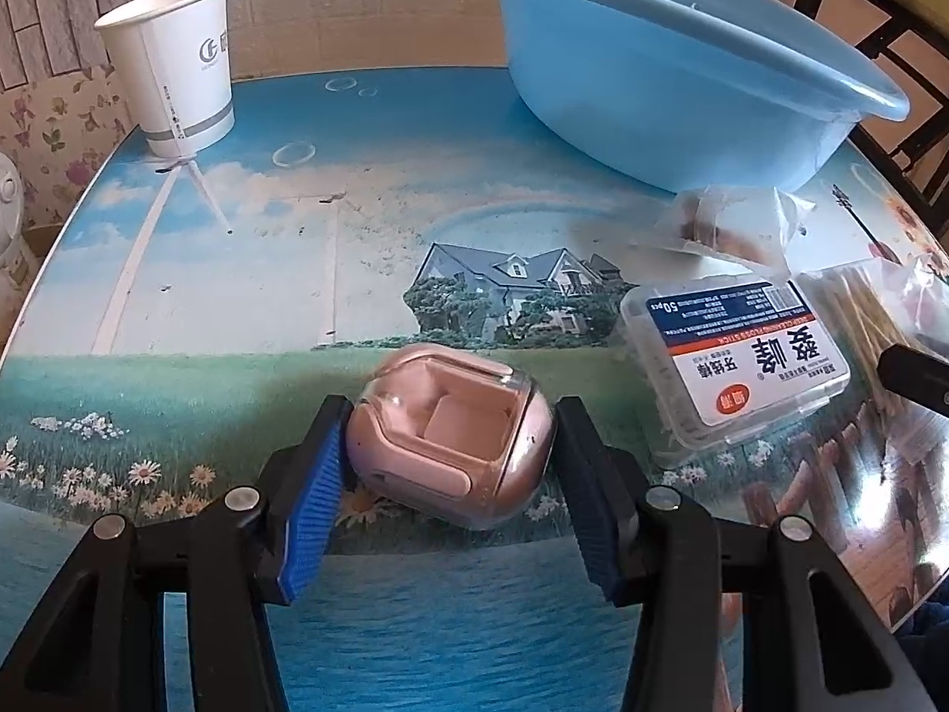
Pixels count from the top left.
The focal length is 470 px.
[request] Would the centre of the photo get closer to the paper cup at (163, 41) if the paper cup were nudged slightly leftward?
[reply] no
[request] If the two vertical halves of the frame changed places, would the part of the blue basin at (667, 68) be found to the right of the centre line?
[reply] no
